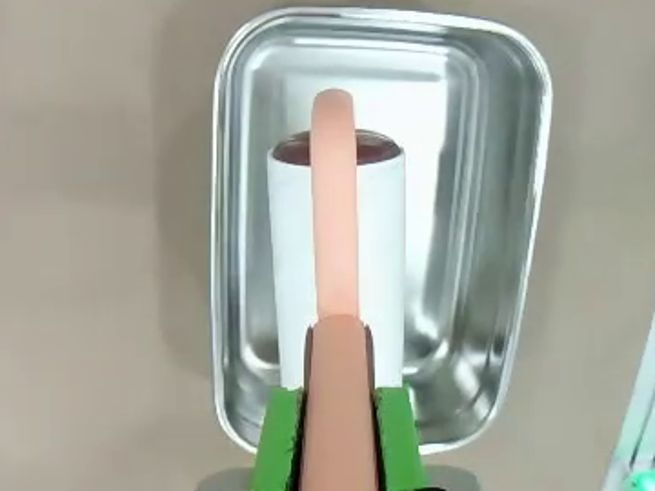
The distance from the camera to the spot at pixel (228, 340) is 28 centimetres.
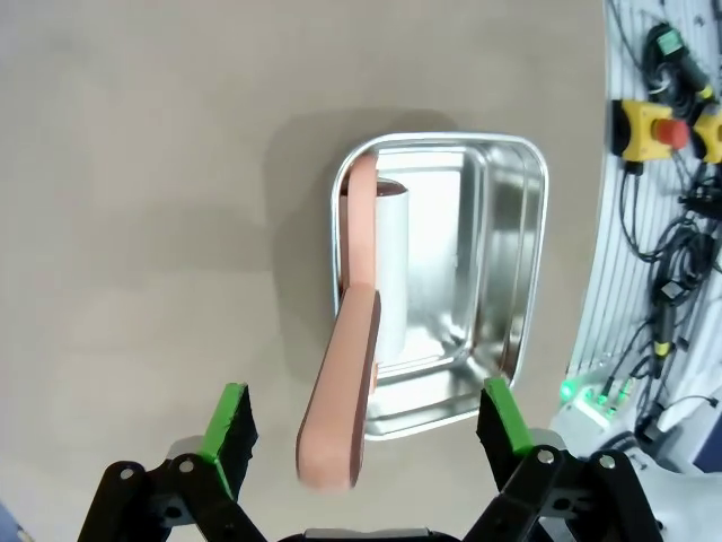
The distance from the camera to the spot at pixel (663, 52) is 40 centimetres.
